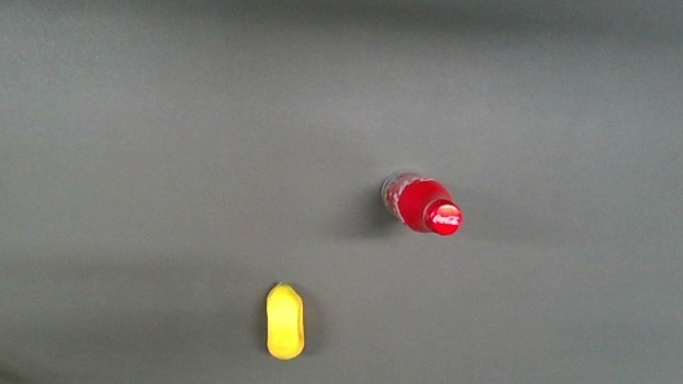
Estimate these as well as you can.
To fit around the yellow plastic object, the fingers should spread 3.8 cm.
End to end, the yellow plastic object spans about 8.6 cm.
